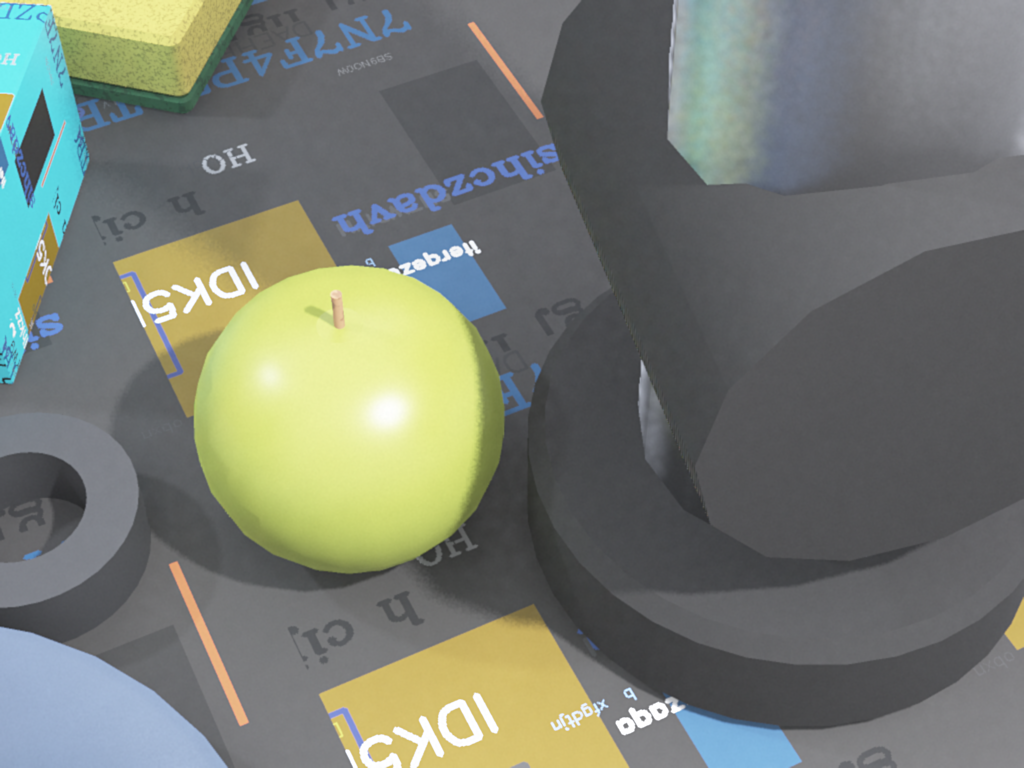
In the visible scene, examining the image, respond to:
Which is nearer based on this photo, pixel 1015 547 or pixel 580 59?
pixel 580 59

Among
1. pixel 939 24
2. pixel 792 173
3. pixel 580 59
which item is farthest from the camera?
pixel 580 59

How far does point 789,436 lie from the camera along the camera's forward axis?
1.082 feet

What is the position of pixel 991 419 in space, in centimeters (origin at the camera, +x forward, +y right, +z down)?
(34.4, 9.2, 0.7)

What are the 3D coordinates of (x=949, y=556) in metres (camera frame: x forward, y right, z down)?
(0.396, 0.096, 0.038)

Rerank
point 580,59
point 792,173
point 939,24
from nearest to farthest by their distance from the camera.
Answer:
1. point 939,24
2. point 792,173
3. point 580,59

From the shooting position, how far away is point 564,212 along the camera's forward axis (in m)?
0.513

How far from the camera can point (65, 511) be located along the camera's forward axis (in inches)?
17.60

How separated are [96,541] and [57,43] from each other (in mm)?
150

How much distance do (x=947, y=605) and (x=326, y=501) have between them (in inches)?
5.37

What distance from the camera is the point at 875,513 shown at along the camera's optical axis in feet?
1.178

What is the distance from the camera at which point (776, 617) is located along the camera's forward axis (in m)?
0.387

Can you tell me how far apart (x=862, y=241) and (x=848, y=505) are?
6.9cm

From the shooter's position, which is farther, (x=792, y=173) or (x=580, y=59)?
(x=580, y=59)

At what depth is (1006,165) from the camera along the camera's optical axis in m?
0.312

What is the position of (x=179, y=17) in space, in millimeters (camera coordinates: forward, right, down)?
(523, -97, -106)

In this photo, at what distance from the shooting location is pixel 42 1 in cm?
52.7

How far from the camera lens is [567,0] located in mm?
573

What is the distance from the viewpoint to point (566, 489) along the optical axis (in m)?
0.408

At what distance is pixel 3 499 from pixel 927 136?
0.828 feet

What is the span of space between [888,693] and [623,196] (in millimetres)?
130

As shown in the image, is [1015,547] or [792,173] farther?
[1015,547]

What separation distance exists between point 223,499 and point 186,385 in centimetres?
7.2
